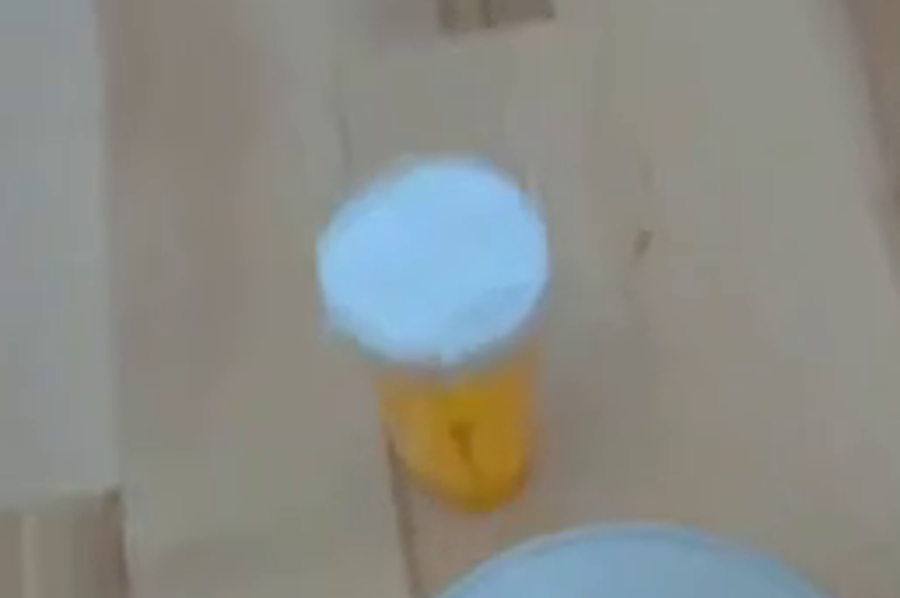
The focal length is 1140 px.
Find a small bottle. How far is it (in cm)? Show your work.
Position in the image: (432, 246)
Edge pixels: (341, 333), (534, 333)
Size in pixels = 534 − 341 = 193 px
Actual size ≈ 2.1 cm
Depth = focal length × actual size ÷ size in pixels = 1140 × 2.1 ÷ 193 = 12.4 cm
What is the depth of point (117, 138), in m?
0.21
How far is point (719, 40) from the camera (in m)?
0.21
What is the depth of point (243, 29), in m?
0.22
